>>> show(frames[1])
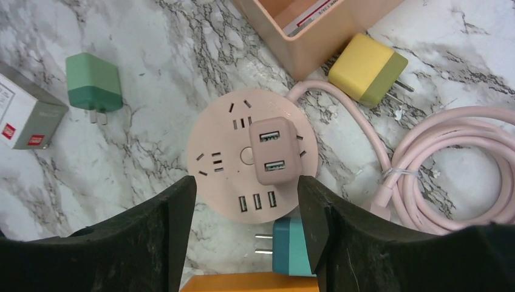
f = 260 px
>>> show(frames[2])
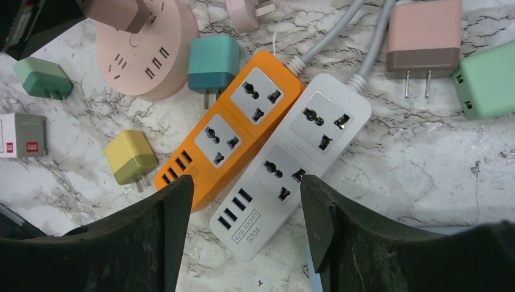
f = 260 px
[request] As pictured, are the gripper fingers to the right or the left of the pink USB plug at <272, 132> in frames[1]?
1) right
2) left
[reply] 2
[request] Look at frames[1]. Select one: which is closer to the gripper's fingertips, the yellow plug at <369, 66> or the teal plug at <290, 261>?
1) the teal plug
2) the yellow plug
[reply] 1
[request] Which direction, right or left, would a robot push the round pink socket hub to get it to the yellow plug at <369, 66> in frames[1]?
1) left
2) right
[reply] 2
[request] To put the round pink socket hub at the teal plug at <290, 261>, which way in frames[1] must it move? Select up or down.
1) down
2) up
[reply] 1
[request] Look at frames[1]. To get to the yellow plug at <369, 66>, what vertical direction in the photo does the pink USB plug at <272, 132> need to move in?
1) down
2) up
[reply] 2
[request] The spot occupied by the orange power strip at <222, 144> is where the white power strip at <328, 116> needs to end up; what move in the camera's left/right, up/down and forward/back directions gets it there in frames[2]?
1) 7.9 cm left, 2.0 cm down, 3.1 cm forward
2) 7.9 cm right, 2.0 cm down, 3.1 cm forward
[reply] 1
